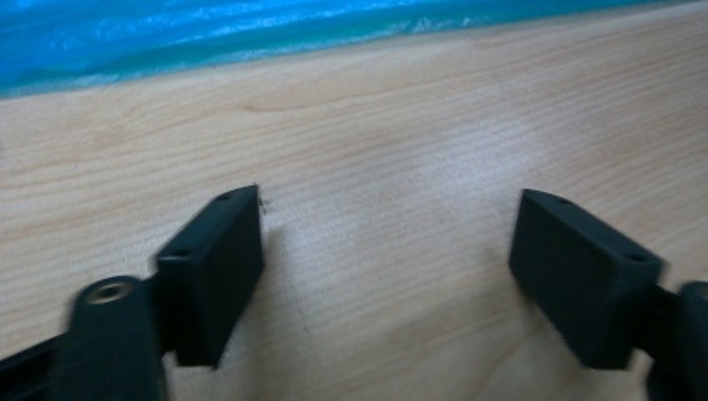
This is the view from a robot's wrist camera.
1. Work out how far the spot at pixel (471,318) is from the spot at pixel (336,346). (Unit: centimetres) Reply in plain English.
Measured in 3D, the distance from the spot at pixel (471,318) to the spot at pixel (336,346) is 3.7 cm.
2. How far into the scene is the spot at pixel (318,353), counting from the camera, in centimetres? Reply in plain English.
The range from the camera to the spot at pixel (318,353) is 9.3 cm.
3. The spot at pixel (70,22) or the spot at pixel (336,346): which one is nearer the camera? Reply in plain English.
Of the spot at pixel (70,22) and the spot at pixel (336,346), the lower depth value goes to the spot at pixel (336,346).
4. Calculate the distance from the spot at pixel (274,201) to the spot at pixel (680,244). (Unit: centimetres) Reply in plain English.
The vector from the spot at pixel (274,201) to the spot at pixel (680,244) has a length of 12.1 cm.
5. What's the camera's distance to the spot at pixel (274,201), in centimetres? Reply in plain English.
Looking through the camera, the spot at pixel (274,201) is about 11.1 cm away.
